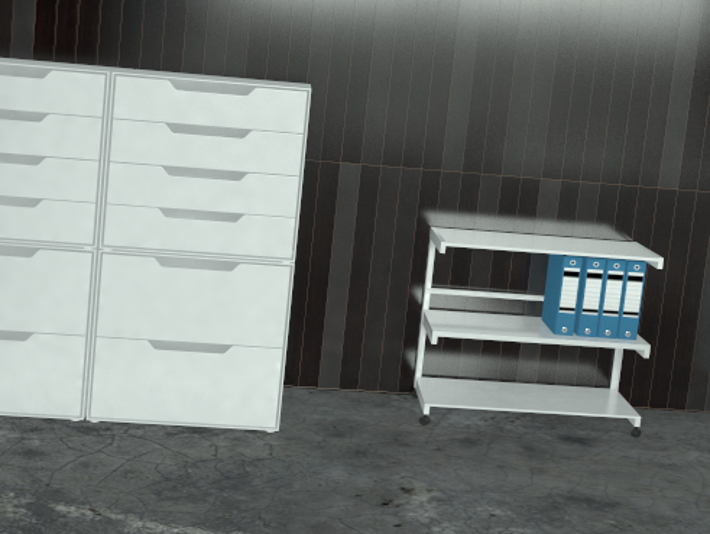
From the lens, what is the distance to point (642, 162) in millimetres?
4860

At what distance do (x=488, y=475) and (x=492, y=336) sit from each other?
0.60m

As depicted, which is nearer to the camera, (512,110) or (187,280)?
(187,280)

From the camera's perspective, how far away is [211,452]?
4157mm

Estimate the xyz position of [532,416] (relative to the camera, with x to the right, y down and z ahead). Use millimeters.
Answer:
(673, 561, 4847)

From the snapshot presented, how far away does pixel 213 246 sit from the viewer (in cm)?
426

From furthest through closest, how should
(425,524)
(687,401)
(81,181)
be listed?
1. (687,401)
2. (81,181)
3. (425,524)

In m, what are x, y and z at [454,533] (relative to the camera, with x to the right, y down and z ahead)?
(0.28, 0.74, 3.61)

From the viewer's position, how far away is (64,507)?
11.8ft

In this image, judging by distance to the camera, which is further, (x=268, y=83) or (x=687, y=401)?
(x=687, y=401)

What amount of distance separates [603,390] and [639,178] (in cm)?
84

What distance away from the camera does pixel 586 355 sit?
16.4 ft

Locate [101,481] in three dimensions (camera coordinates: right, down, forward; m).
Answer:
(-0.73, 0.62, 3.82)

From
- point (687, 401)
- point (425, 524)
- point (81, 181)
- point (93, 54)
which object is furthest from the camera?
point (687, 401)

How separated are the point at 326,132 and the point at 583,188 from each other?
1.01 m

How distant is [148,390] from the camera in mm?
4357

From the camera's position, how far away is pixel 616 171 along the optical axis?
4864mm

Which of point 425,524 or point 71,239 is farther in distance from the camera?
point 71,239

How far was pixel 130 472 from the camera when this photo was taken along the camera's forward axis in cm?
391

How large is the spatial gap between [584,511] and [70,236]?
1.86m

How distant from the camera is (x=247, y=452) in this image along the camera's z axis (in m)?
4.18

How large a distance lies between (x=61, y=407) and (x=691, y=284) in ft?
7.88

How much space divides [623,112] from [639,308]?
2.52 feet
